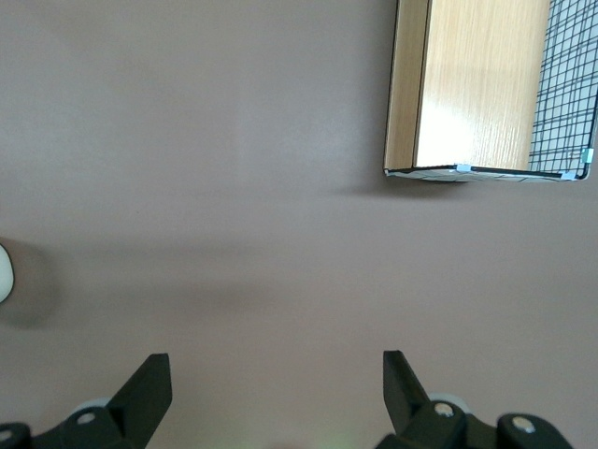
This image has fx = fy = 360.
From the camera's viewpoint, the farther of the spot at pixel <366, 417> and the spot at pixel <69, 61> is the spot at pixel <366, 417>.
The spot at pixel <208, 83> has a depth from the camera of 594mm.
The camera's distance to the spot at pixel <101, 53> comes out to 579mm.
